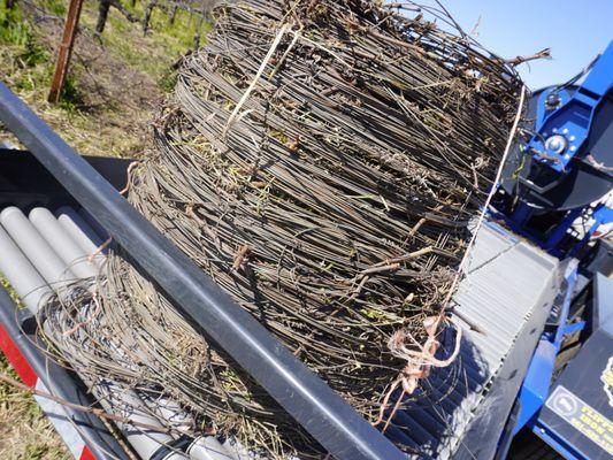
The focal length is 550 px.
Q: Along the viewing direction, how far away is the white pvc pipe at <63, 244> (cm)?
A: 102.8 cm.
Q: Along the viewing direction, how far away is the spot at <331, 168> (cm)?
A: 67.4 cm.
Q: Along the viewing direction, how far away is the spot at <392, 305> (cm)?
A: 71.3 cm.
Q: Along the viewing direction, how far away is the spot at <483, 100> (cm)?
A: 70.5 cm.
Q: Along the viewing direction, how far away is the spot at <403, 219> (cm)?
A: 70.2 cm.
Q: Not the pixel distance, the real one: how far is the white pvc pipe at <63, 244> from the spot at <331, 168> (cm)?
A: 61.1 cm.
Q: What's the straight distance from the spot at <403, 219> over to the spot at <483, 100> (cm)?
A: 18.5 cm.
